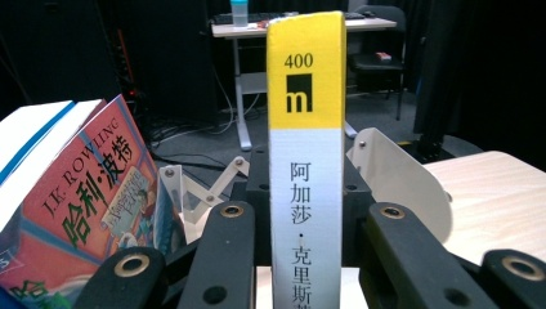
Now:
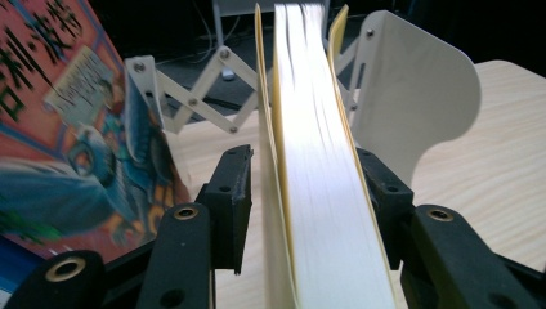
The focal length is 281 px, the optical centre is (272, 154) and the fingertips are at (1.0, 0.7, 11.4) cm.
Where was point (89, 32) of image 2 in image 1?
[136, 154]
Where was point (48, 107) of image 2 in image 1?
[103, 225]
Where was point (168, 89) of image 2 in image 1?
[190, 188]
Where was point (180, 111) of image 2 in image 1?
[199, 205]
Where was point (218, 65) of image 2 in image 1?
[233, 170]
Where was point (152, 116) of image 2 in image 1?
[175, 210]
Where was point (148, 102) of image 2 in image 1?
[173, 199]
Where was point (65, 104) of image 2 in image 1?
[114, 219]
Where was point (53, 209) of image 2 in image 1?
out of view
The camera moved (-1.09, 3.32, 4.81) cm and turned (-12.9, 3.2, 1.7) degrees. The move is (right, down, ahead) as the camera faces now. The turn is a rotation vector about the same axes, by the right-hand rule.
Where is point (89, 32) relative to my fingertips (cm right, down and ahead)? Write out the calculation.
In image 1: (136, 154)
Lens distortion: small
Without the rotation = (136, 154) rotated by (12.9, -3.2, -1.7) degrees = (111, 93)
Shift in y = 93 - 32 = 61 px
Pixels from centre = 93 - 154 = -61 px
Depth = (focal length * move down - pixels from centre * move ahead) / shift = (281 * 3.32 - (-61) * 4.81) / 61 = (932.92 - (-293.41)) / 61 = 1226.33 / 61 = 20.1 cm
Right of the camera: about -13.2 cm
Down from the camera: about -8.9 cm
Offset = (right, down, depth) - fingertips = (-13.2, -8.9, 20.1) - (1.0, 0.7, 11.4) = (-14.2, -9.6, 8.7) cm
Between the fingers? no
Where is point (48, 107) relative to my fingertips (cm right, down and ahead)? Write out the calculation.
In image 1: (103, 225)
Lens distortion: small
Without the rotation = (103, 225) rotated by (12.9, -3.2, -1.7) degrees = (88, 167)
Shift in y = 167 - 107 = 60 px
Pixels from centre = 167 - 154 = 13 px
Depth = (focal length * move down - pixels from centre * move ahead) / shift = (281 * 3.32 - 13 * 4.81) / 60 = (932.92 - 62.53) / 60 = 870.39 / 60 = 14.5 cm
Right of the camera: about -11.7 cm
Down from the camera: about -2.5 cm
Offset = (right, down, depth) - fingertips = (-11.7, -2.5, 14.5) - (1.0, 0.7, 11.4) = (-12.7, -3.2, 3.1) cm
Between the fingers? no
